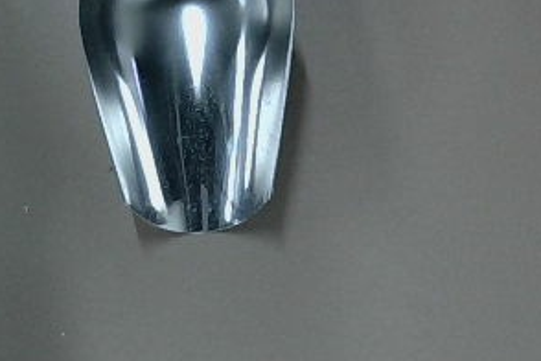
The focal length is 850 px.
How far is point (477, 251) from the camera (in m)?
0.398
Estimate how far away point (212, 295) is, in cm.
40.5
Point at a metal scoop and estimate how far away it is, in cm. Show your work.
Position in the image: (186, 10)
Edges: (79, 7), (291, 15)
Apparent size = √((291 - 79)² + (15 - 7)²) = 212 px
Actual size ≈ 9.5 cm
Depth = focal length × actual size / apparent size = 850 × 9.5 / 212 = 38.1 cm
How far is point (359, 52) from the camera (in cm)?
41.0
